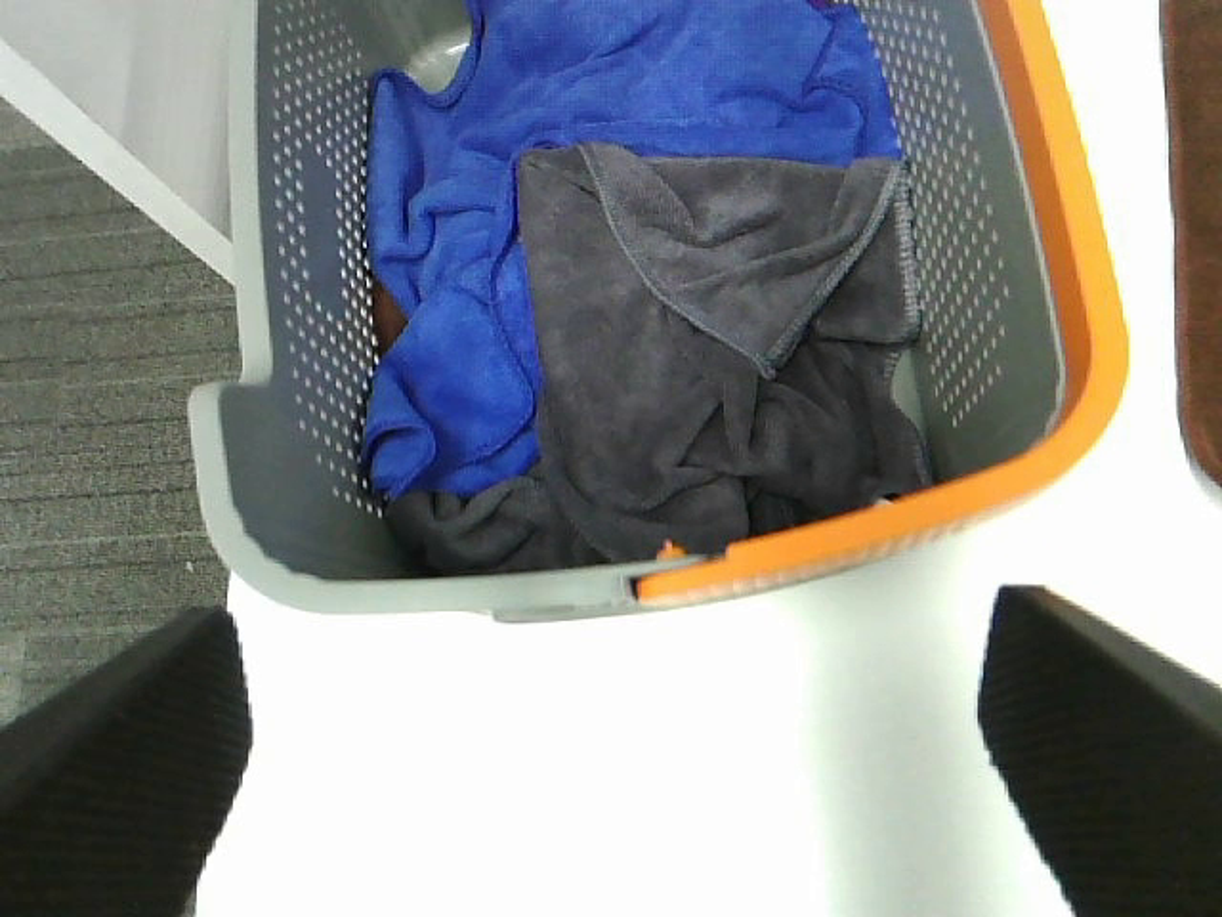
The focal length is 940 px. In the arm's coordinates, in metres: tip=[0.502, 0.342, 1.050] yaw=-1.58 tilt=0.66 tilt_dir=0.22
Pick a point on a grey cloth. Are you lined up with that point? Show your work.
Grey cloth: pixel (726, 325)
Spot straight below the gripper: (707, 680)
Offset right in the image ≈ 0.013 m
Offset up in the image ≈ 0.147 m
Image right, in the arm's axes = (cos(yaw), sin(yaw)) = (cos(-1.58), sin(-1.58)) = (-0.009, -1.000)
Image up, in the arm's axes = (-sin(yaw), cos(yaw)) = (1.000, -0.009)
Move = offset right × image right + offset up × image up = 0.013 × (-0.009, -1.000) + 0.147 × (1.000, -0.009) = (0.147, -0.014) m
Target = tip + move = (0.502, 0.342) + (0.147, -0.014) = (0.649, 0.328) m
Length of the move = √(0.147² + (-0.014)²) = 0.148 m
Lined up (within 0.02 m)? 0.148 ≥ 0.02, so no
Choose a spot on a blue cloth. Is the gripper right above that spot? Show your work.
Blue cloth: pixel (573, 113)
Spot straight below the gripper: (707, 680)
Offset right in the image ≈ -0.057 m
Offset up in the image ≈ 0.260 m
Image right, in the arm's axes = (cos(yaw), sin(yaw)) = (cos(-1.58), sin(-1.58)) = (-0.009, -1.000)
Image up, in the arm's axes = (-sin(yaw), cos(yaw)) = (1.000, -0.009)
Move = offset right × image right + offset up × image up = -0.057 × (-0.009, -1.000) + 0.260 × (1.000, -0.009) = (0.261, 0.055) m
Target = tip + move = (0.502, 0.342) + (0.261, 0.055) = (0.763, 0.397) m
Length of the move = √(0.261² + 0.055²) = 0.267 m
Lined up (within 0.02 m)? 0.267 ≥ 0.02, so no
